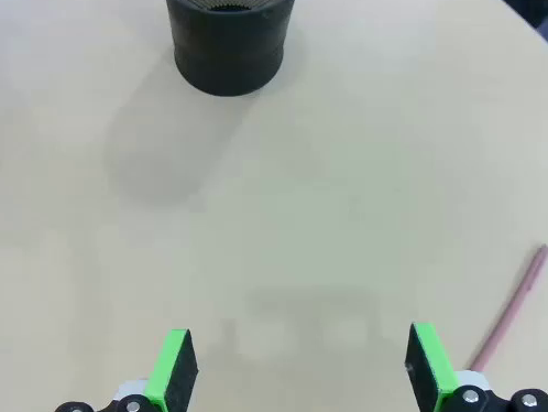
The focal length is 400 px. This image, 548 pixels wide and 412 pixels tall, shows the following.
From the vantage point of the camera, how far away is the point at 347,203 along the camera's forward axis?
0.28m

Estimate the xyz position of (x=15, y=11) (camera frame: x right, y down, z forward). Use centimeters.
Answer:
(-23.6, -17.8, 27.9)

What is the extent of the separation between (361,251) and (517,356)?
0.17 metres

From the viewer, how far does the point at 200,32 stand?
20.8cm

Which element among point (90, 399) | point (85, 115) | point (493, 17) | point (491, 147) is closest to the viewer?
point (90, 399)

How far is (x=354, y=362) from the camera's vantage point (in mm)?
257

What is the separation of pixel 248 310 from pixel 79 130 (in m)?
0.18

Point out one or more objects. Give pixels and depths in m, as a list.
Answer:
- reddish-brown pen [510,310]: 0.273 m

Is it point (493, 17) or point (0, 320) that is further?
point (493, 17)

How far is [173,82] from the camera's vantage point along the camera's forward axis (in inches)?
11.02

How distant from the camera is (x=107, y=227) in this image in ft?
0.84

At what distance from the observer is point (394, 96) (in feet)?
0.97

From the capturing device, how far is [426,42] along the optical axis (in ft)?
1.02

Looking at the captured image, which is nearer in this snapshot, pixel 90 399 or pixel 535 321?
pixel 90 399

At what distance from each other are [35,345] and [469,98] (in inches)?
15.35

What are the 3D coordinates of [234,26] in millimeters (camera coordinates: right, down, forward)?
(-21, -95, 198)

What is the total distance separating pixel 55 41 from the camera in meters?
0.28

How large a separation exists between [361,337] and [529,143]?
0.23 meters
